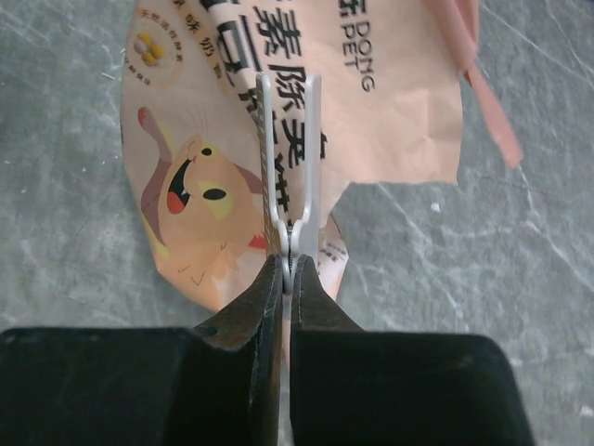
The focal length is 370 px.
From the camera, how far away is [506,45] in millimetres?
430

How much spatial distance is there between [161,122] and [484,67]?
1.230 feet

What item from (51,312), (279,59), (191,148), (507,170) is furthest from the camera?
(507,170)

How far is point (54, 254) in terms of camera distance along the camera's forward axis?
0.273 metres

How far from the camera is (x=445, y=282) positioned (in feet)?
1.145

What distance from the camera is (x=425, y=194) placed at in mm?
362

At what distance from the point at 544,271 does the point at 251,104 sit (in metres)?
0.363

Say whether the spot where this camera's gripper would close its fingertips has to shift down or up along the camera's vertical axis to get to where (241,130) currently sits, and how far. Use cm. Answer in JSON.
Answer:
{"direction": "up", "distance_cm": 6.5}

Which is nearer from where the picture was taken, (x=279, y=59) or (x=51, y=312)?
(x=279, y=59)

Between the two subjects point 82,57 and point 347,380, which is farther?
point 82,57

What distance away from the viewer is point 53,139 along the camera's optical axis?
288 millimetres

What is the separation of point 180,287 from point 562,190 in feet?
1.374

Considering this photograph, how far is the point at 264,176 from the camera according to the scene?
0.152 metres

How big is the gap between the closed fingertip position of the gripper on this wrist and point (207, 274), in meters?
0.089

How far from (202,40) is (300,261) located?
0.117 meters

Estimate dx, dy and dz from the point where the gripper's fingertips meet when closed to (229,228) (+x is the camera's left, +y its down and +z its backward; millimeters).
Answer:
(38, -14, -63)

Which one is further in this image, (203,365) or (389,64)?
(389,64)

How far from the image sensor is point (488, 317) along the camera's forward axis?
1.160 ft

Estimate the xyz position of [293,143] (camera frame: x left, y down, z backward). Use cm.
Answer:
(0.5, -3.6, -17.2)

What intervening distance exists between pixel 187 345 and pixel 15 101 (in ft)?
1.149

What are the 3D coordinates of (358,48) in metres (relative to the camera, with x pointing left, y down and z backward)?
(-0.026, -0.083, -0.175)

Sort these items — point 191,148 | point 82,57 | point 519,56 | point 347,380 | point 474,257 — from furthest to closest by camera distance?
point 519,56, point 474,257, point 82,57, point 191,148, point 347,380

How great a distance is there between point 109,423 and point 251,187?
0.174 meters

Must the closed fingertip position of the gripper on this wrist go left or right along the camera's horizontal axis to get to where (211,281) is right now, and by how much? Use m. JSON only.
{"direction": "left", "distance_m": 0.050}

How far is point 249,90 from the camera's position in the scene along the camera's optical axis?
0.166 m

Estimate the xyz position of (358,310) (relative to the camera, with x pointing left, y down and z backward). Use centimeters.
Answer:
(-4.8, 7.9, -32.3)

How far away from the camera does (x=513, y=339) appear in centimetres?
35.6
